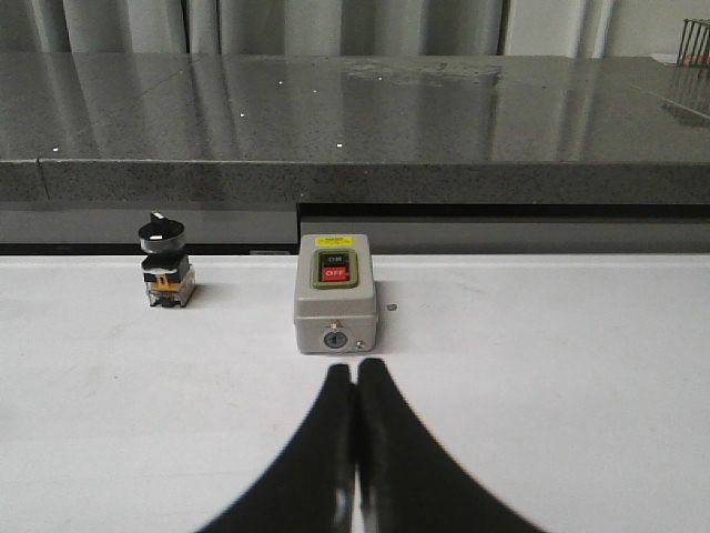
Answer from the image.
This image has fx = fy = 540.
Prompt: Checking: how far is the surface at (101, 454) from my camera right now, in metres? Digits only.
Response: 0.318

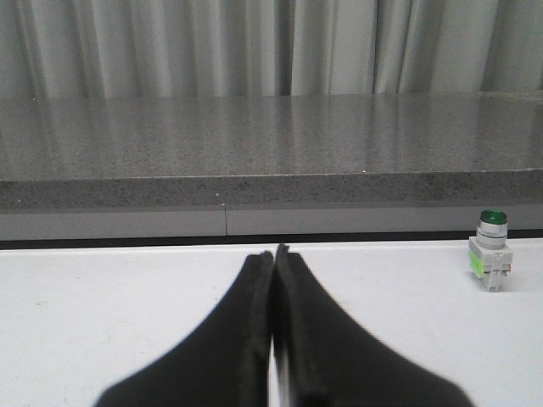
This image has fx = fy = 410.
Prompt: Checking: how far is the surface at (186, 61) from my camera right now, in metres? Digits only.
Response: 1.121

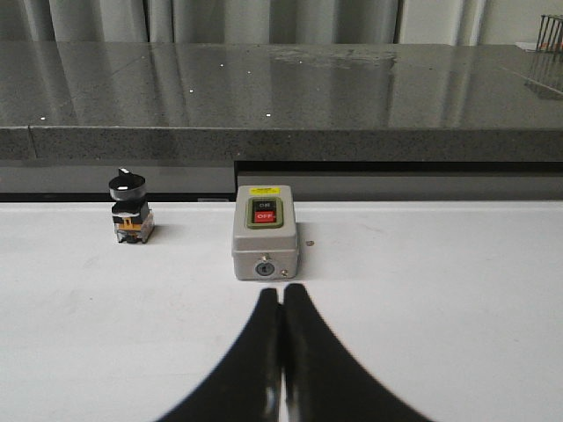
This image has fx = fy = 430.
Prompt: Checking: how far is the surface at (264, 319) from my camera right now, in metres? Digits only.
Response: 0.092

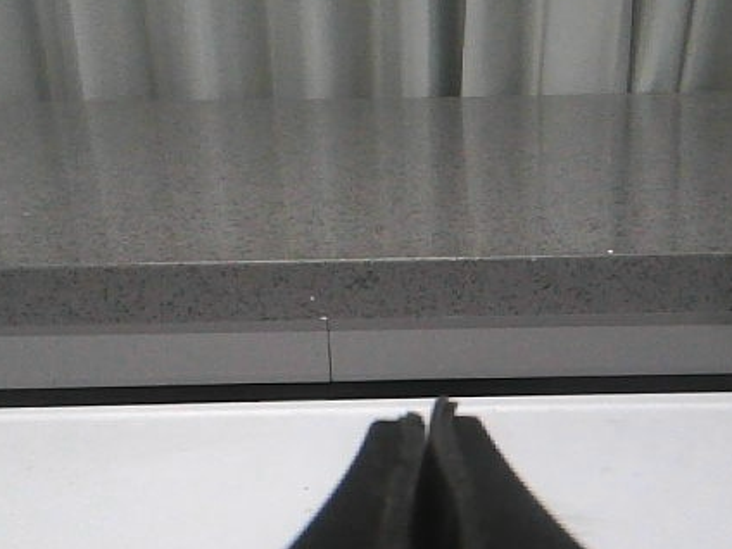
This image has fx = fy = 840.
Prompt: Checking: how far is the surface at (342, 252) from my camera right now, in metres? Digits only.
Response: 0.524

